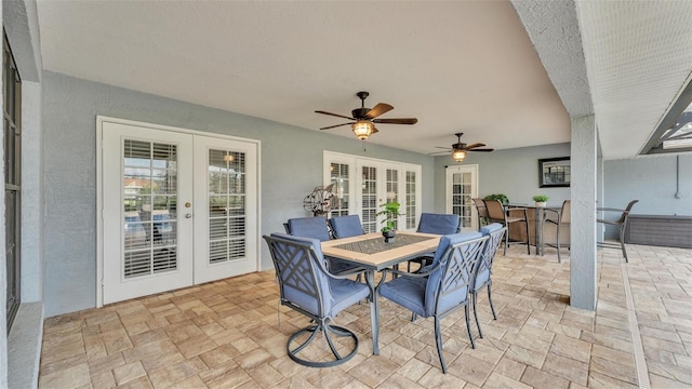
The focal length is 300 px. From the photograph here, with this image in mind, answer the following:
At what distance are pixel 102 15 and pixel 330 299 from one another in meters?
2.39

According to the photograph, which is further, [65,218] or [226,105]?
[226,105]

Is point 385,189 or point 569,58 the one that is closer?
point 569,58

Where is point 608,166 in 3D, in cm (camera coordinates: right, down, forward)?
(609, -64, 696)

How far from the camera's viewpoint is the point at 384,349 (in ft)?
7.33

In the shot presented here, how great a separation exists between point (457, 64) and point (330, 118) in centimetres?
209

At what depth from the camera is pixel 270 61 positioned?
101 inches

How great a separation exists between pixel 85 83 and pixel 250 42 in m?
1.99

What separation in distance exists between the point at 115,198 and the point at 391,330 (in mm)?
3086

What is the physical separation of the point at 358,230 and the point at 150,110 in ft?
9.07

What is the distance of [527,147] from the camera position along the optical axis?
6.82 meters

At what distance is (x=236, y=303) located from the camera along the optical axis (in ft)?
10.4

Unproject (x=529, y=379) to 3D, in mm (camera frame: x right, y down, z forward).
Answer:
(1151, 1164, 1882)

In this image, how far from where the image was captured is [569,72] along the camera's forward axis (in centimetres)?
205

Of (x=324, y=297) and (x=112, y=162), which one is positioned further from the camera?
(x=112, y=162)

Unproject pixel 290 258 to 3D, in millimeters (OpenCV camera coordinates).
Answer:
(-379, 438, 2039)

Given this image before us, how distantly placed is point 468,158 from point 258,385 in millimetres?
7155

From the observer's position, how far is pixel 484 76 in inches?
112

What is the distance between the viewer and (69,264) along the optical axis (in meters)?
2.90

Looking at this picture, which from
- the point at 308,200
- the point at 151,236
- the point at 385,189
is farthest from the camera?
the point at 385,189

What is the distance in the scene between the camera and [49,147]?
2.79 meters

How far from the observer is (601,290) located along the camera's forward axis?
3492 millimetres

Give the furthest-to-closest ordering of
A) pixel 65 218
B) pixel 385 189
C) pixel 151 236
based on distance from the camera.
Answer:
pixel 385 189 > pixel 151 236 > pixel 65 218
